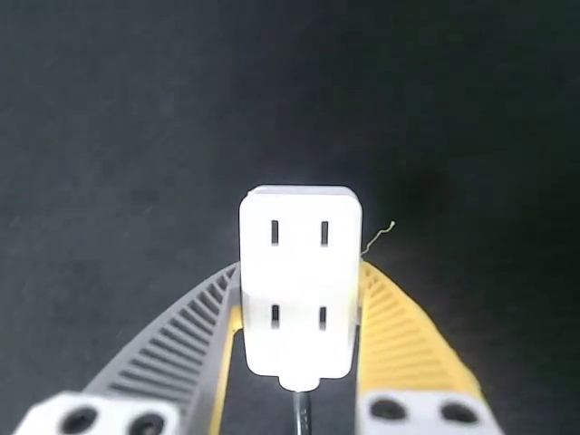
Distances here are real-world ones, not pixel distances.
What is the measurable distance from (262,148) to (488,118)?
0.234 feet

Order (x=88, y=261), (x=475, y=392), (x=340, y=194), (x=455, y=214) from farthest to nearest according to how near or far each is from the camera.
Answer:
(x=88, y=261) → (x=455, y=214) → (x=340, y=194) → (x=475, y=392)

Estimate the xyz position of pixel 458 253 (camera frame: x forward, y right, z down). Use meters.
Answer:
(0.136, 0.059, 0.014)

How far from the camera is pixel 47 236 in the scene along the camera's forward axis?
16.3 centimetres

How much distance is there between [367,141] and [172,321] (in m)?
0.081

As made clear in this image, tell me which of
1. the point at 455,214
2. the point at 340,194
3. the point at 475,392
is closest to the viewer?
the point at 475,392

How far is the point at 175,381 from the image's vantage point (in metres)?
0.082

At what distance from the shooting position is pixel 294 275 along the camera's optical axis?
111 mm

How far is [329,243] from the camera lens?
10.8 centimetres

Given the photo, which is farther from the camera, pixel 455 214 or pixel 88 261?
pixel 88 261

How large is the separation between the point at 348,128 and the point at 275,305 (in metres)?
0.061

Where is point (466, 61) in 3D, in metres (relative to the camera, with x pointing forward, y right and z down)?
(0.124, 0.056, -0.045)

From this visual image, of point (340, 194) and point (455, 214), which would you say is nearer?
point (340, 194)

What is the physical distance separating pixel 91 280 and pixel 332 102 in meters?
0.115

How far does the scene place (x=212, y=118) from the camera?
0.465ft

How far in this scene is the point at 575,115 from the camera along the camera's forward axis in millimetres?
122

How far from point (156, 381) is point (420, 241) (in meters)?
0.094

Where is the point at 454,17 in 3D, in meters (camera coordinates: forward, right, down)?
(0.123, 0.052, -0.057)

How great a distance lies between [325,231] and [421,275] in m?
0.051

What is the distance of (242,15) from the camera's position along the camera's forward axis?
13.3cm

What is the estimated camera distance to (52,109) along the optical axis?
0.151m

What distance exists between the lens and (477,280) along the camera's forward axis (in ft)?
0.448
